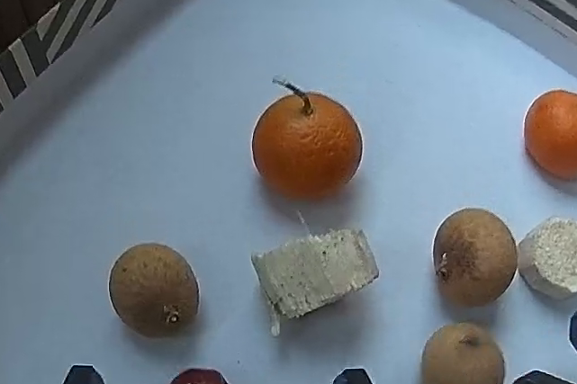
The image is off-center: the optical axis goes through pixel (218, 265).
(1) Measured from the camera, what are the coordinates of the larger beige chunk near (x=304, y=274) along x right, y down, z forward? Please use centimeters.
Solution: (2.3, 0.6, 13.8)
